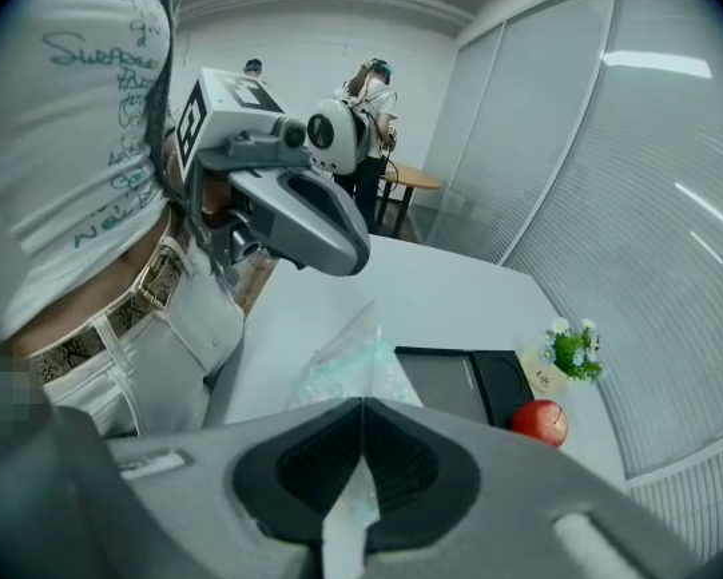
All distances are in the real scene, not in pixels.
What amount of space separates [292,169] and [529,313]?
0.769m

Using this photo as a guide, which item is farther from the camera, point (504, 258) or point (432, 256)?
point (504, 258)

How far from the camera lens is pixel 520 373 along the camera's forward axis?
0.295m

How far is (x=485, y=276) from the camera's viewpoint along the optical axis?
2.164 feet

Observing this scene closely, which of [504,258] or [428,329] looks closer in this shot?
[428,329]

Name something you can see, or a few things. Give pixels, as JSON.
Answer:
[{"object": "clear plastic bag", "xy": [342, 369]}]

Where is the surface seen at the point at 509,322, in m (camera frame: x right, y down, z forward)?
(0.434, 0.095, 0.505)

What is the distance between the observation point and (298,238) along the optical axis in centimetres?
11.4

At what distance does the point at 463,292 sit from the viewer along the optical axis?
559 mm

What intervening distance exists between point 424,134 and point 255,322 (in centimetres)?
310.7

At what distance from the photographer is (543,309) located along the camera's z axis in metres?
0.597

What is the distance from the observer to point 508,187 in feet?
3.237

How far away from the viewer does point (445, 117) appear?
1.911 meters

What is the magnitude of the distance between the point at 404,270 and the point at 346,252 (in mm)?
479

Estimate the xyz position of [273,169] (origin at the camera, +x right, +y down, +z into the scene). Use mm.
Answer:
(-65, -89, 131)

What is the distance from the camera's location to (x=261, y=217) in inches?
4.45

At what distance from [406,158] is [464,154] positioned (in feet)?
4.080

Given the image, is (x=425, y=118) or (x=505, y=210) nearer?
(x=505, y=210)
